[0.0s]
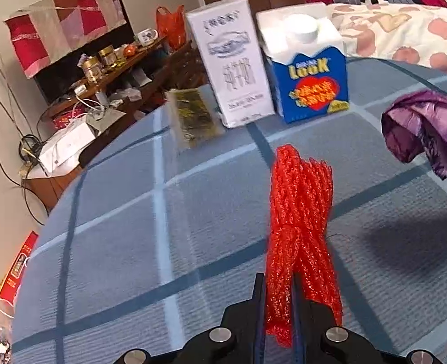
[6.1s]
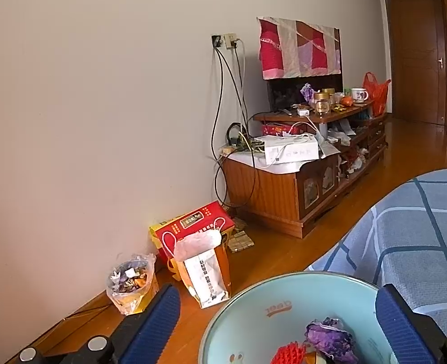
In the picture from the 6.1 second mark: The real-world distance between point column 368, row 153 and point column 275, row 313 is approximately 185.0 cm.
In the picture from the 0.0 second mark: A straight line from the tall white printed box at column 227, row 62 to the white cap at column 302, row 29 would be 7.6 cm long.
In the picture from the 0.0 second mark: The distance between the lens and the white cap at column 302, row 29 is 21.2 cm.
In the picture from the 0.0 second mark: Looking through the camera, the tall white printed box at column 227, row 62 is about 24.8 cm away.
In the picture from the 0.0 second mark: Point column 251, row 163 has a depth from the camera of 23.7 cm.
